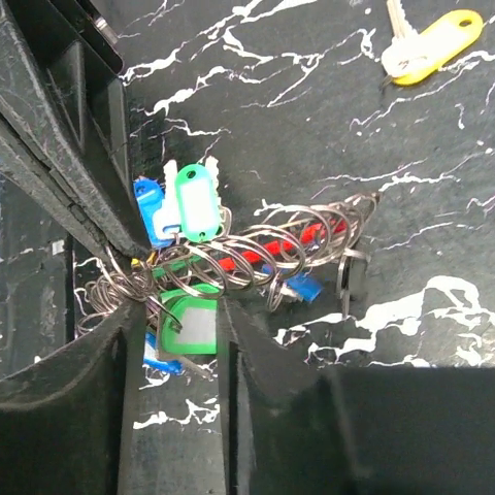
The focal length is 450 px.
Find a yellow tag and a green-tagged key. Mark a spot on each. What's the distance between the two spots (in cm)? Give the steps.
Yellow tag: at (451, 33), depth: about 22.1 cm
Green-tagged key: at (196, 193), depth: about 24.7 cm
Difference across the image: about 14.9 cm
Depth difference = 24.7 - 22.1 = 2.6 cm
Distance = sqrt(difference across the image^2 + depth difference^2) = sqrt(14.9^2 + 2.6^2) = 15.1 cm
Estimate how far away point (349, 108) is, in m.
0.237
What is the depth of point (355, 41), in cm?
24.6
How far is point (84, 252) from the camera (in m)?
0.288
